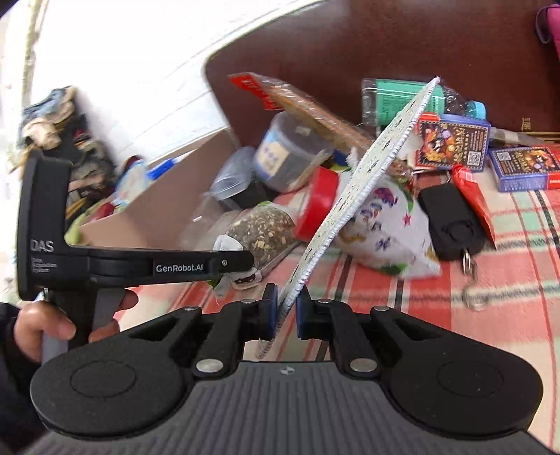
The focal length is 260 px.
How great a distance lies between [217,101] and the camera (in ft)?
1.34

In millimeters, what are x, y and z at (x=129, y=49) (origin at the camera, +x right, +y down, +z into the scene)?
(-342, -383, 393)

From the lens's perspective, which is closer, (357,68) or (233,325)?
(233,325)

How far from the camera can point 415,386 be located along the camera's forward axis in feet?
0.15

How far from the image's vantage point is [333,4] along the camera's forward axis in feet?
0.78

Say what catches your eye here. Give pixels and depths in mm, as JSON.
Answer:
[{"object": "card boxes", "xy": [452, 140], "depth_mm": 227}]

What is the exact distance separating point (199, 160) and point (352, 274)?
0.30 metres

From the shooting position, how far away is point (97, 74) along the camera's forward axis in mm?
462

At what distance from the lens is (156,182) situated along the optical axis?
33.0 cm

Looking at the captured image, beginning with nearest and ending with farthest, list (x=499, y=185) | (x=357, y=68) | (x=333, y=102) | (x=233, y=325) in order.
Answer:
(x=233, y=325), (x=499, y=185), (x=357, y=68), (x=333, y=102)

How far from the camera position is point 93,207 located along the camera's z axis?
569mm

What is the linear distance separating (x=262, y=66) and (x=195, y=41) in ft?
0.49

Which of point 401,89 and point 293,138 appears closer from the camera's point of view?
point 401,89

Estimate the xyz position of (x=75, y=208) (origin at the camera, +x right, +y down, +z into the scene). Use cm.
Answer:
(-63.3, -5.3, 59.1)

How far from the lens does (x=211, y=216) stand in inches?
13.29

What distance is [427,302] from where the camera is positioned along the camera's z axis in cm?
16.7

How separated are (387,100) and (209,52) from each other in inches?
12.26

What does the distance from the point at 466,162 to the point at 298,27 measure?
271mm
